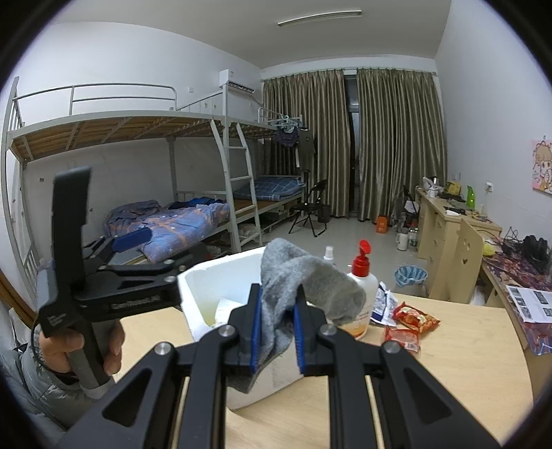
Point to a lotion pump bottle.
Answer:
(369, 289)

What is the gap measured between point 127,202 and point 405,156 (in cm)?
388.9

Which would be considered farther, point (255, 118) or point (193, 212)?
point (255, 118)

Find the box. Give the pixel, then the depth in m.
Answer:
(207, 287), 0.311 m

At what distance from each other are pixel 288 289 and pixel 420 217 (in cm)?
276.9

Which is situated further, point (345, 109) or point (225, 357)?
point (345, 109)

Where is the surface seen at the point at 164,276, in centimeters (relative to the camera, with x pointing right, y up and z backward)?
(-7.7, -2.9, -13.0)

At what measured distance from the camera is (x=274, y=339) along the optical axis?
3.97 inches

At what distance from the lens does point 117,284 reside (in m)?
0.112

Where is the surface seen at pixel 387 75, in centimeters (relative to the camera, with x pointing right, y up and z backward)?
(183.8, 261.7, -236.6)

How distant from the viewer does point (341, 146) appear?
3.227m

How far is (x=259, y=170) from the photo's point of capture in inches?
155.86

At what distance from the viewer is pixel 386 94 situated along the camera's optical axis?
250.2cm

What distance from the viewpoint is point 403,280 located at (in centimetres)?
132.9

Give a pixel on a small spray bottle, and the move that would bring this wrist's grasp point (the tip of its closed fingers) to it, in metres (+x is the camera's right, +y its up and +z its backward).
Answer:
[329, 254], offset (0.115, -0.005, -0.318)

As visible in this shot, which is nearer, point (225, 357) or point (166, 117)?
point (225, 357)

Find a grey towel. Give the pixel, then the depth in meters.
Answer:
(297, 280), 0.112 meters

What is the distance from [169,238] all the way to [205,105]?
2.333 metres

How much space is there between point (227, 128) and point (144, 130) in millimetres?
826

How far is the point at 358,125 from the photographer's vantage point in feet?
10.140

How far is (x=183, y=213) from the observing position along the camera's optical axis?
1601mm
